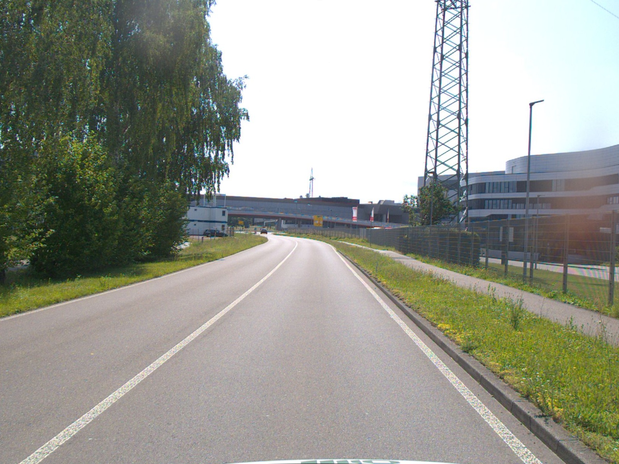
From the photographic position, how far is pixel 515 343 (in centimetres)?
717

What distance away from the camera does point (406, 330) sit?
9672 mm

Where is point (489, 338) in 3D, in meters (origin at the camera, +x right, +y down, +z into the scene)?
(2.29, 1.30, 7.93)

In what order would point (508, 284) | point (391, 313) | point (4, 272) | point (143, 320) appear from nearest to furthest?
point (143, 320), point (391, 313), point (4, 272), point (508, 284)

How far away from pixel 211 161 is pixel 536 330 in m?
34.0

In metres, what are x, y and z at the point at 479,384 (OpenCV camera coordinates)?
(1.73, 1.47, 6.33)

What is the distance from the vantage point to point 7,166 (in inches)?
607

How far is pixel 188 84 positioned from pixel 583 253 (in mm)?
17337

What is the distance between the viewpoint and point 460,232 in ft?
91.0

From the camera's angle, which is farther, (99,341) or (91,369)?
(99,341)

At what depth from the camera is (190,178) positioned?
122 feet

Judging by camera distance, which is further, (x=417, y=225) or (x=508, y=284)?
(x=417, y=225)

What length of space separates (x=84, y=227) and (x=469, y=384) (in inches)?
615

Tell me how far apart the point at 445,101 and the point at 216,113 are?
115 feet

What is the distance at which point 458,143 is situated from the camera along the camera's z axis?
198 feet

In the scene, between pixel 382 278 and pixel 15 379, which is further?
pixel 382 278

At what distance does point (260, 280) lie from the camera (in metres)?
19.1

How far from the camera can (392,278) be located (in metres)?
17.5

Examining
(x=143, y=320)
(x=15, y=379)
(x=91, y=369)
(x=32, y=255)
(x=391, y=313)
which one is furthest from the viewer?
(x=32, y=255)

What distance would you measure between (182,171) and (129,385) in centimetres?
3115

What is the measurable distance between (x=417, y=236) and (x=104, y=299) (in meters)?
29.3

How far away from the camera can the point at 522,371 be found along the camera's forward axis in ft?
20.5

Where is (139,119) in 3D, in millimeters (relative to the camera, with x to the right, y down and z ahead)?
(-7863, -4968, 28922)
